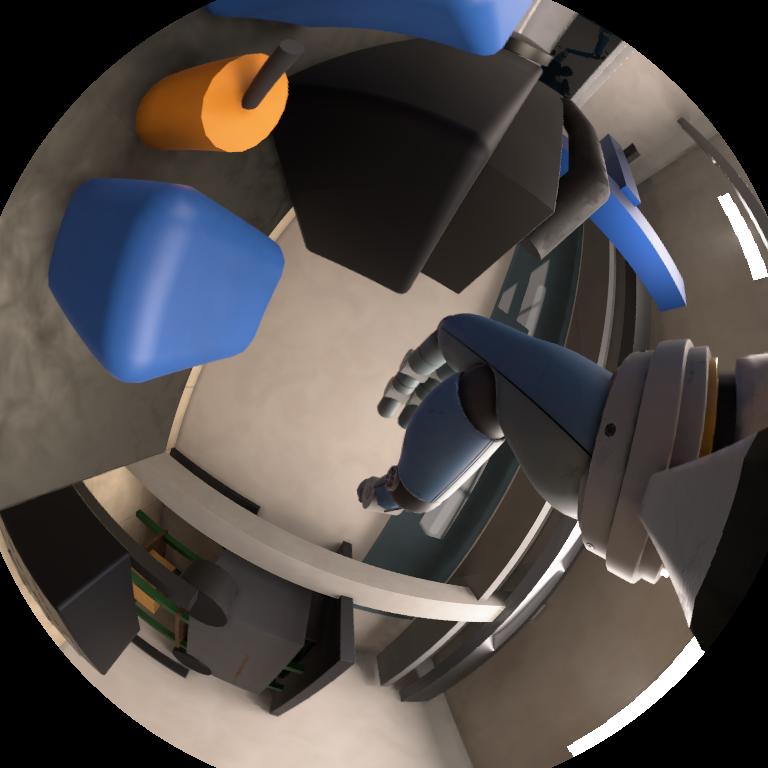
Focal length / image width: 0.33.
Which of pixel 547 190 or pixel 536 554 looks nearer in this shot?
pixel 547 190

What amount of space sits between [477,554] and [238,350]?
2238mm

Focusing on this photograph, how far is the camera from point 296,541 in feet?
4.229

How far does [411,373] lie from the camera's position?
25.5cm

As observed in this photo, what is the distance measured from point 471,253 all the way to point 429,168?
268mm

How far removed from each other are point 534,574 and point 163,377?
2.332 meters

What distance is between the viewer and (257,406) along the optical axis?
1.736 metres

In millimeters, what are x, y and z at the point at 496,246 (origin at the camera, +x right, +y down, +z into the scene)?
(225, -275, 419)

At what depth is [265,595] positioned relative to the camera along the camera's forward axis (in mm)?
1014

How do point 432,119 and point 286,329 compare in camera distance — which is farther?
point 286,329

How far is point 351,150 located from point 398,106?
110 millimetres

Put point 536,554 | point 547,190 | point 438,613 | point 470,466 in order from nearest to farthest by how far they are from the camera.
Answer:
point 470,466, point 547,190, point 438,613, point 536,554

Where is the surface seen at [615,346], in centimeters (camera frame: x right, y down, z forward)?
(273.1, -44.2, 206.9)

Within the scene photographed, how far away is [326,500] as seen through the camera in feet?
5.849

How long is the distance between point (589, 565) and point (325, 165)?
2837 millimetres

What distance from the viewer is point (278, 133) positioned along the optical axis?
24.0 cm

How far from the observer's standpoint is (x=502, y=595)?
56.53 inches

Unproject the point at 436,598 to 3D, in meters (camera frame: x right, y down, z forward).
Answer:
(0.351, 1.435, 1.235)

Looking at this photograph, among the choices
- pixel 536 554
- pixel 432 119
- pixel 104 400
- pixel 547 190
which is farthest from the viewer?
pixel 536 554

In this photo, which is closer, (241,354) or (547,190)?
(547,190)

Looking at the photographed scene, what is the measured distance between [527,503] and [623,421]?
1984 millimetres

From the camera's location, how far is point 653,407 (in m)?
0.037

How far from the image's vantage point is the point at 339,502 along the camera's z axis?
1794 millimetres
